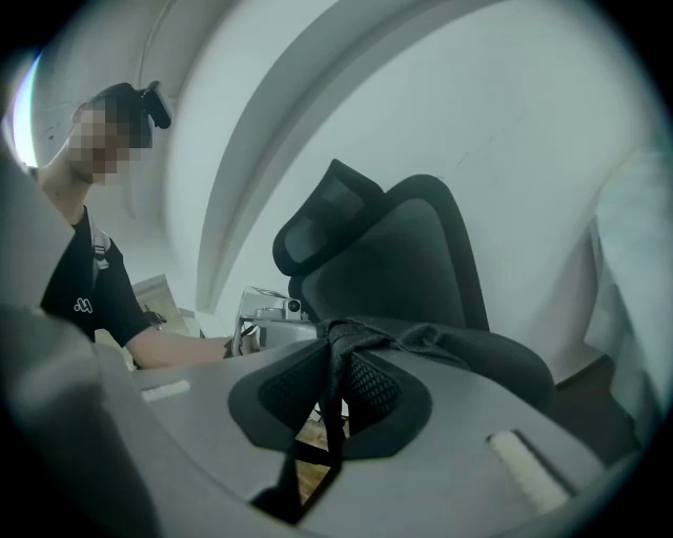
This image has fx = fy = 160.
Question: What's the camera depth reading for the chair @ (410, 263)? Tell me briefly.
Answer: Somewhere near 324 mm.

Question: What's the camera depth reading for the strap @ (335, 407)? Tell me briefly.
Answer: Somewhere near 93 mm.

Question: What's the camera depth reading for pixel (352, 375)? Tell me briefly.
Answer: Somewhere near 86 mm.

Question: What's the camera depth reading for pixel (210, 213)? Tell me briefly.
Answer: Somewhere near 609 mm.

